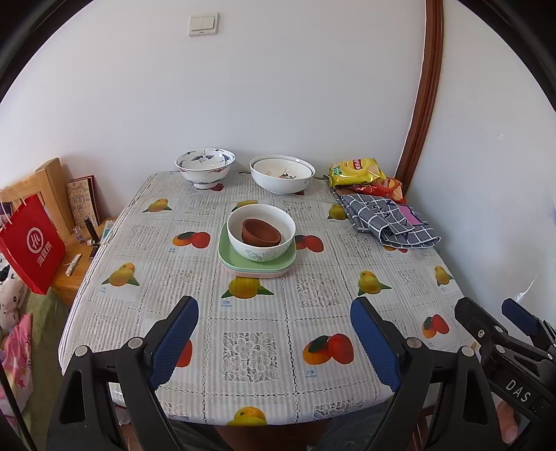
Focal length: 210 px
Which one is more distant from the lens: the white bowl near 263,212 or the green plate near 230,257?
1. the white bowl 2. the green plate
1
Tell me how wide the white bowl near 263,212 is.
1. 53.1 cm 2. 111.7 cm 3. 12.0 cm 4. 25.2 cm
3
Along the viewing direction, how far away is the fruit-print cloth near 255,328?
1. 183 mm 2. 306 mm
2
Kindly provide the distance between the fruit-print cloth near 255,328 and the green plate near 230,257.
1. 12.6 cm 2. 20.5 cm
1
